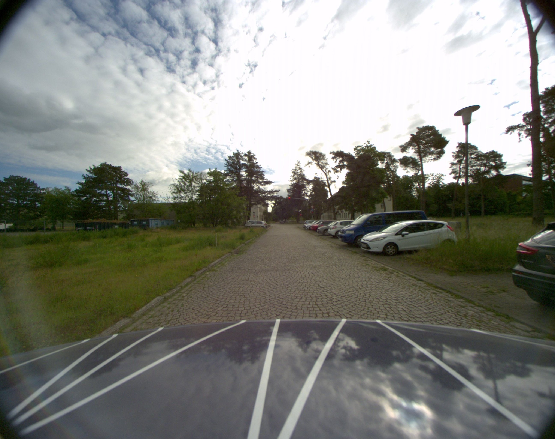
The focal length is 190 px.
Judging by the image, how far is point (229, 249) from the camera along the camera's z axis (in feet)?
34.6

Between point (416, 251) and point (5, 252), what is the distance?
68.1 feet

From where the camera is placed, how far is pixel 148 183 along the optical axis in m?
58.5

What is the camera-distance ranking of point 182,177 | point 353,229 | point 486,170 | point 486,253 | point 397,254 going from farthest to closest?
point 486,170 → point 182,177 → point 353,229 → point 397,254 → point 486,253

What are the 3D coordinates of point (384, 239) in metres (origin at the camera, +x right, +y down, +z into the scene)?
(4.52, 0.74, 8.35)

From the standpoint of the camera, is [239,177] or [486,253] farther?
[239,177]

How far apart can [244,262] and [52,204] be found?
78.4 meters

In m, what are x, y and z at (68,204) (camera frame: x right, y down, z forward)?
(-59.89, -4.87, 55.56)

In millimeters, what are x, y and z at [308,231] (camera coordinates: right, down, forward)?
(3977, 1267, 26019)

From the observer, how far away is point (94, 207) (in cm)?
4810

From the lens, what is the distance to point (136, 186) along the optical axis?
54.7 meters

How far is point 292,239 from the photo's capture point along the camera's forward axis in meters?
15.8

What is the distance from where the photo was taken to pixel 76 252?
895 cm

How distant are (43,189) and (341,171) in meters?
90.6

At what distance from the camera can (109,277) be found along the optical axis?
238 inches

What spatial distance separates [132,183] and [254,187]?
114 ft

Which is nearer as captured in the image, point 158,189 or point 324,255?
point 324,255

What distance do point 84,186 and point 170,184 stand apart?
112ft

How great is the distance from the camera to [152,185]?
58558 mm

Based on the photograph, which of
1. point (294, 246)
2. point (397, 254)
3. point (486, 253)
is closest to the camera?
point (486, 253)

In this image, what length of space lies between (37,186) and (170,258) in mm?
92287

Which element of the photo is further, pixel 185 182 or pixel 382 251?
pixel 185 182

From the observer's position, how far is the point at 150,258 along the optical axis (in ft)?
26.6
